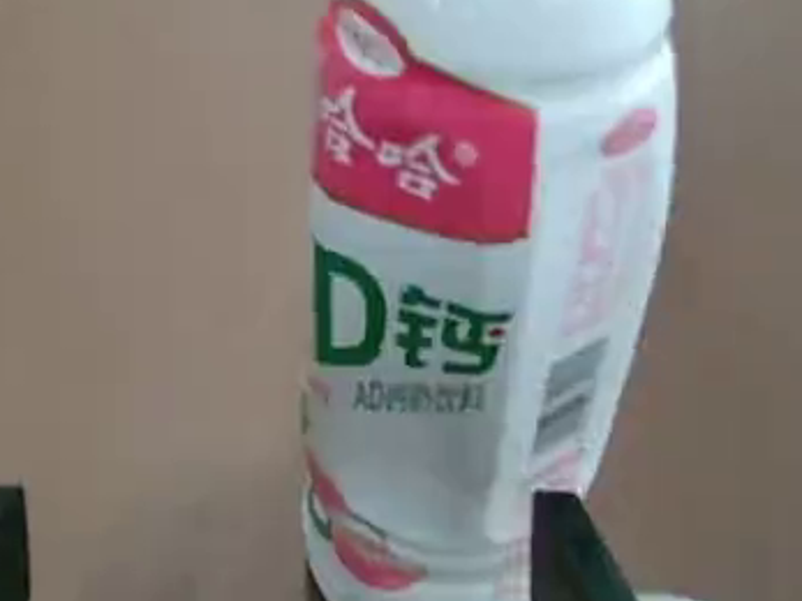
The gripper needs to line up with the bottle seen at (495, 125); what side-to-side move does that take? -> Right: 3.0 cm.
